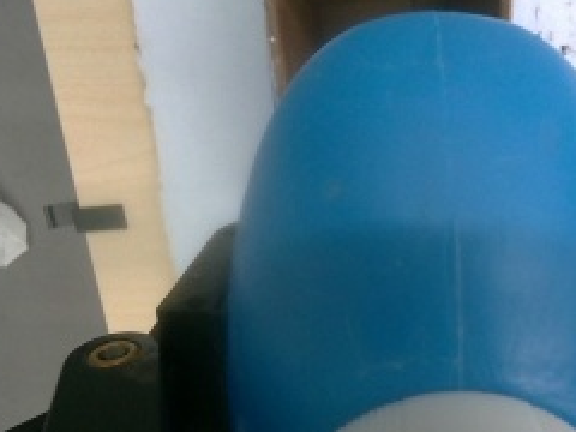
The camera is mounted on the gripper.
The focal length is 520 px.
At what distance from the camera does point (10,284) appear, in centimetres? 116.8
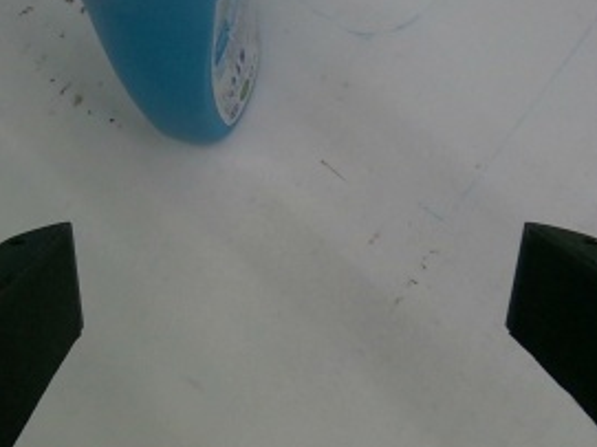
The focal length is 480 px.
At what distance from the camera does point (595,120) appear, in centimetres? 25.0
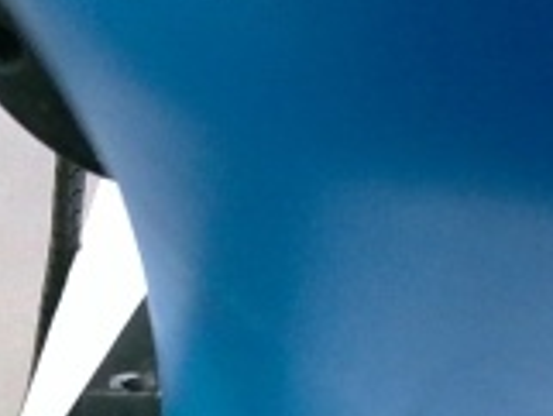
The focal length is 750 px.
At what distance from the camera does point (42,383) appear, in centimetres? 26.2
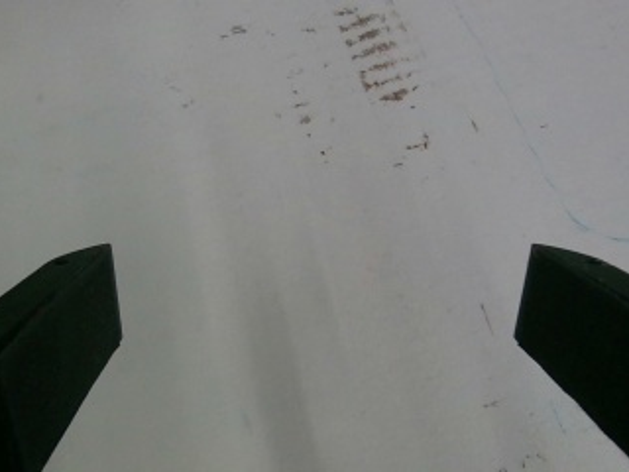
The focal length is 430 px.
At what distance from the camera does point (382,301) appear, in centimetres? 21.6
